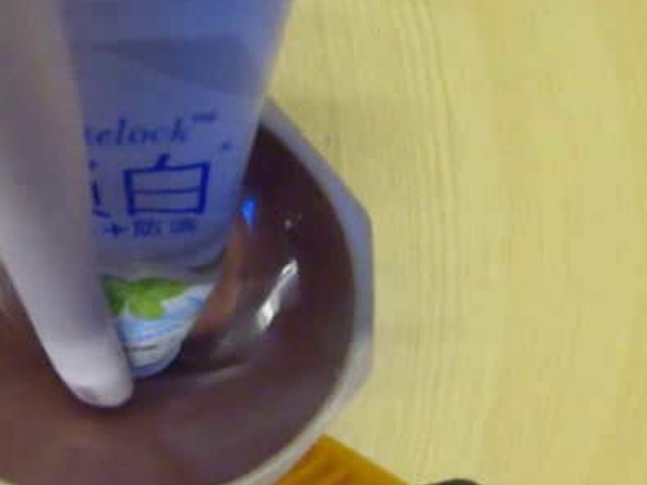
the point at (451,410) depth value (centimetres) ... 18.3
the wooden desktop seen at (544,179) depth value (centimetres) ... 19.5
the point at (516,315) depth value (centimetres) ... 19.1
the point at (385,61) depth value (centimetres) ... 17.5
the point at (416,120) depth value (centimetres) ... 17.8
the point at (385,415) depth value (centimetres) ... 17.4
